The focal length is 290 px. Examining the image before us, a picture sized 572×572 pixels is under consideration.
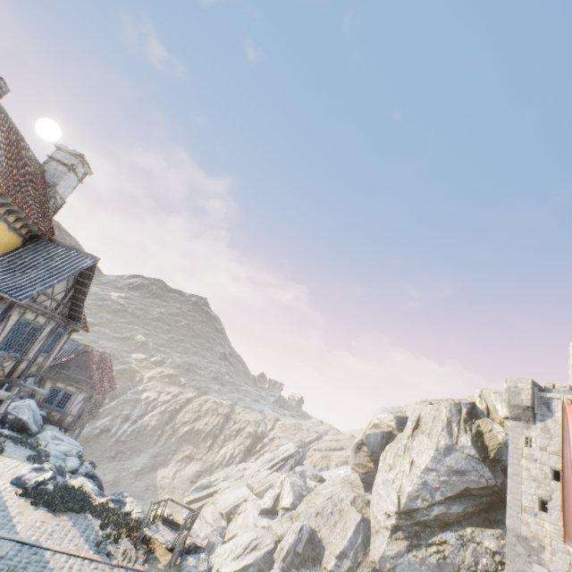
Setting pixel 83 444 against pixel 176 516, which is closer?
pixel 176 516

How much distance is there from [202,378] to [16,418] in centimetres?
6427

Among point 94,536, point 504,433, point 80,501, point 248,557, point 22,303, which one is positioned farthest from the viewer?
point 248,557

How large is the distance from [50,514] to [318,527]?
25.1 metres

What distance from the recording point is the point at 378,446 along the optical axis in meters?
31.5

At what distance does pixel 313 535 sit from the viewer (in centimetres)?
2694

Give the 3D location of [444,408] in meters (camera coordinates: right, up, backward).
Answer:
(14.47, -11.21, -26.08)

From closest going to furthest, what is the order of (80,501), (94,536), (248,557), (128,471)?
(94,536), (80,501), (248,557), (128,471)

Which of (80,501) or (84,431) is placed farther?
(84,431)

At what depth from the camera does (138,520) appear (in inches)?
519

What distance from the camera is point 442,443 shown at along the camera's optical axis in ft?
77.6

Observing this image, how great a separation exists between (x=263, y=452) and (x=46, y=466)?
140ft

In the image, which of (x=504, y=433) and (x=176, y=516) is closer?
(x=504, y=433)

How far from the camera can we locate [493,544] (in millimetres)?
19094

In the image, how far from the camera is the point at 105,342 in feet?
227

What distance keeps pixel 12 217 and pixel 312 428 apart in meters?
73.7

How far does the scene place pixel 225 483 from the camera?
40719mm

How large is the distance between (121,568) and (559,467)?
932 inches

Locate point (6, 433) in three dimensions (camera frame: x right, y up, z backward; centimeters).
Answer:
(-1668, -878, -1708)

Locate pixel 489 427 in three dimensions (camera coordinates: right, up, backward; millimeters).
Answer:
(16707, -11640, -23500)

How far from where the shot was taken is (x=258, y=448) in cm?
5262

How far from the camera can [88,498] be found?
527 inches

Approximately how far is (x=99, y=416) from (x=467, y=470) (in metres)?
49.8
